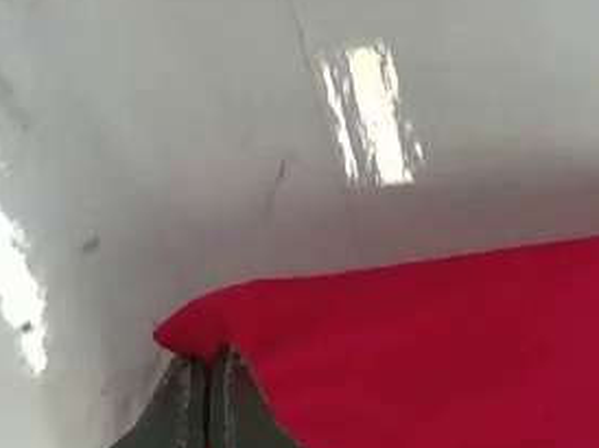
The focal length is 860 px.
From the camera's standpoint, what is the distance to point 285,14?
164 mm

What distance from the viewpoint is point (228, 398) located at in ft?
0.39

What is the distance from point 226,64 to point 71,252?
0.05 m

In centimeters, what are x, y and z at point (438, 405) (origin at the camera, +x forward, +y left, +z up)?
(18.9, -3.0, -4.0)

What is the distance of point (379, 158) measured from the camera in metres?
0.18

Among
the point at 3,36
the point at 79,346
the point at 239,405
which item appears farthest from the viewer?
the point at 79,346

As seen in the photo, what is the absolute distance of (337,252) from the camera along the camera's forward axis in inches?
7.11

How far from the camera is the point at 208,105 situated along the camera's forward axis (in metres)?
0.17

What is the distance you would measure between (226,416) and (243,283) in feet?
0.23

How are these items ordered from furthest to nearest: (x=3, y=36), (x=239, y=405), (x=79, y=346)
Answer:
(x=79, y=346) → (x=3, y=36) → (x=239, y=405)

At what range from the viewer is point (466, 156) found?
17.9cm

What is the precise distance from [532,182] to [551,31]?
0.100 feet

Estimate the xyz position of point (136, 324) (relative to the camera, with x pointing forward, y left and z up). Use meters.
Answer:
(0.178, 0.034, -0.021)

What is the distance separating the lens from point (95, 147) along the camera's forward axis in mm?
165

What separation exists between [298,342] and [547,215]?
0.06 m

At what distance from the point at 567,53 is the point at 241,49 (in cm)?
6.5

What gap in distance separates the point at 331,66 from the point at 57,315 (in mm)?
75

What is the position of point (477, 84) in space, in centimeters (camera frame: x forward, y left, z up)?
(17.5, -3.5, 2.8)

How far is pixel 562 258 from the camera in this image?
18.3cm

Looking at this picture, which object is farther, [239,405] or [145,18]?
[145,18]

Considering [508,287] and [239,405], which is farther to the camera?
[508,287]

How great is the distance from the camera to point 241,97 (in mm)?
168

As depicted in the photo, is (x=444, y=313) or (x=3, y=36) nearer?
(x=3, y=36)
